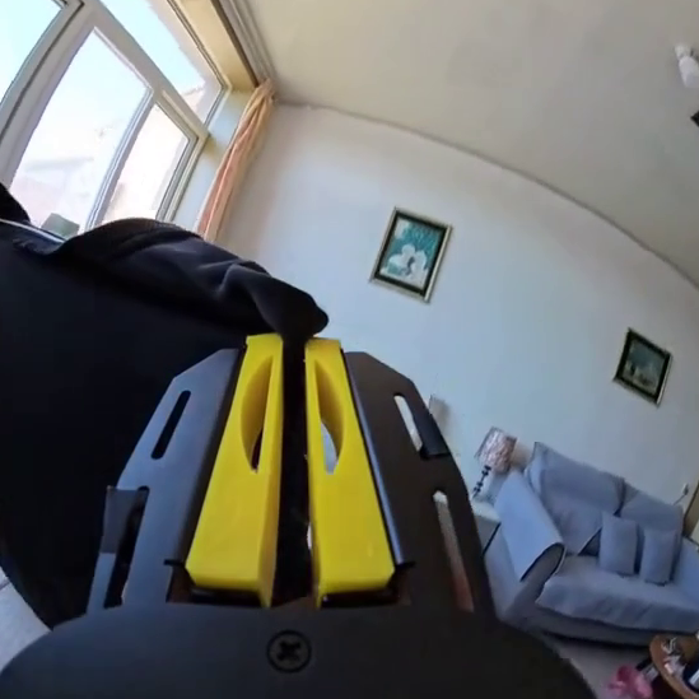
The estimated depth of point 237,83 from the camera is 3.0m.
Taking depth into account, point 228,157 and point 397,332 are 2.3m apart.
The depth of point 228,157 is 3.0m.
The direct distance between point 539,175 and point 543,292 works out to 1.2m.
